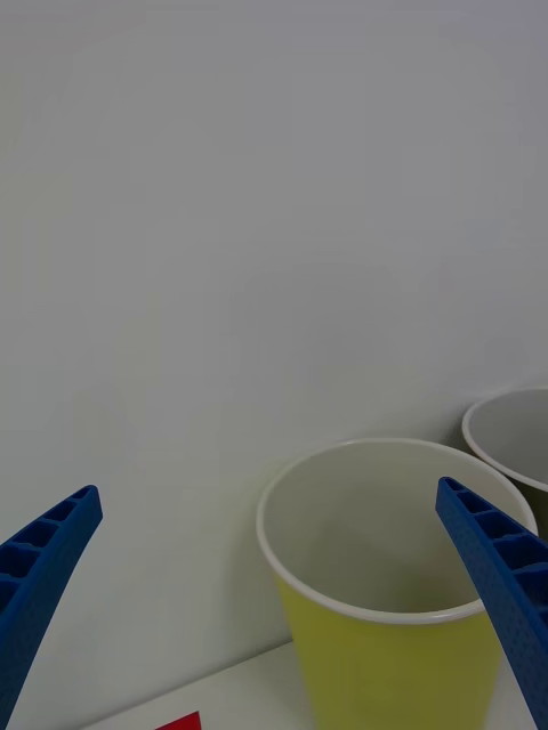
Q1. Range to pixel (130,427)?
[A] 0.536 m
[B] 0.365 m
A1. B

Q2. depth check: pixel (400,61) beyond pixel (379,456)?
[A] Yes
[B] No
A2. B

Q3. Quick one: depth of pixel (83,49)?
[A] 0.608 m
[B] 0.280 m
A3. B

